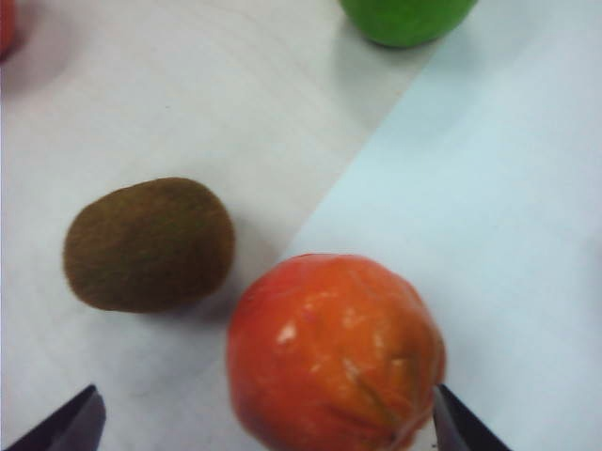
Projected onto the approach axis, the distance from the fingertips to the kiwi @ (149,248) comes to 2.9 in.
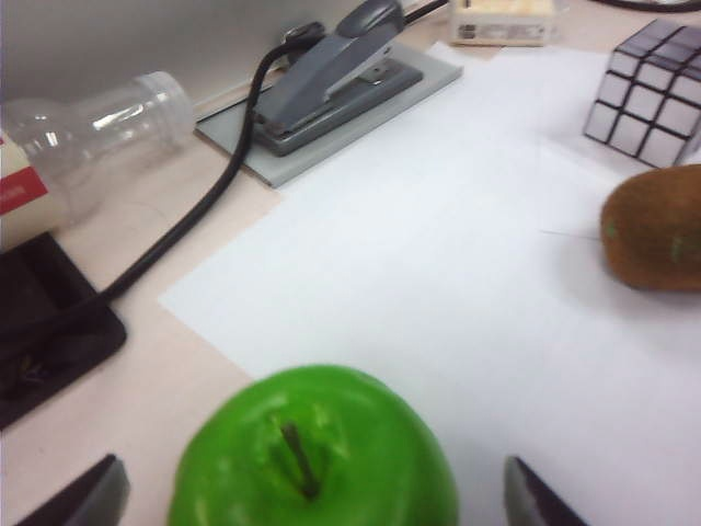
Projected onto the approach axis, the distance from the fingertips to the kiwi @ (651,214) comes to 5.3 in.
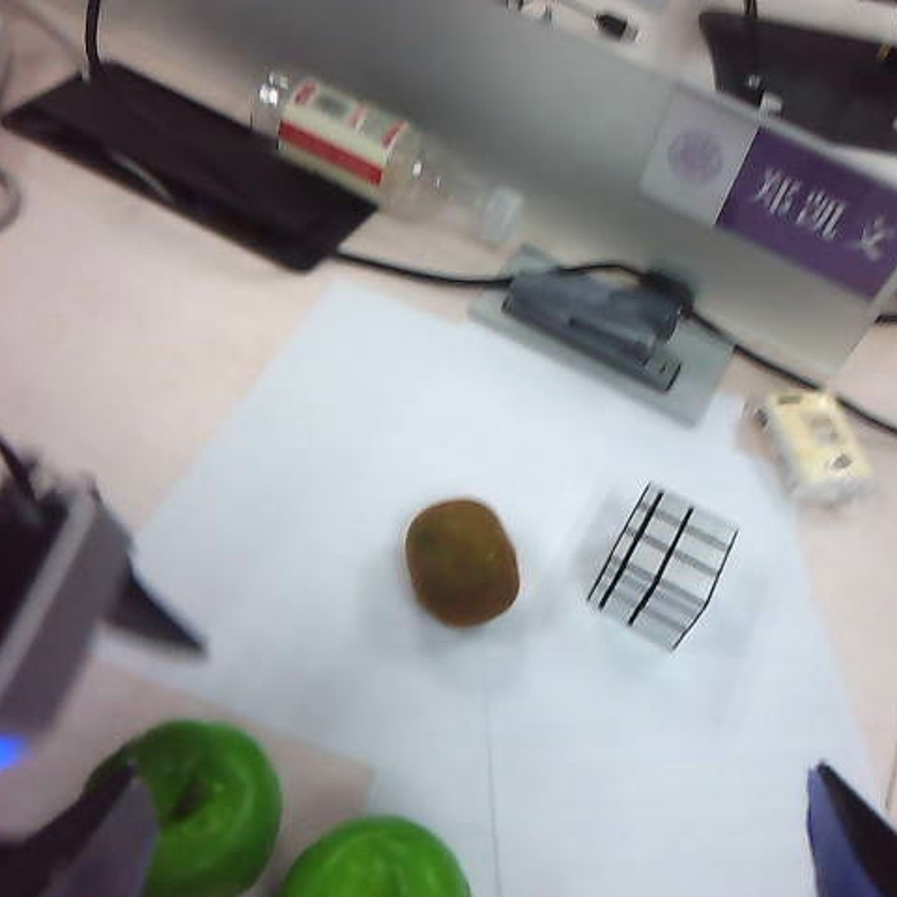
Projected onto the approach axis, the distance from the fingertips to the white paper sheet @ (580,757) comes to 9.2 in.
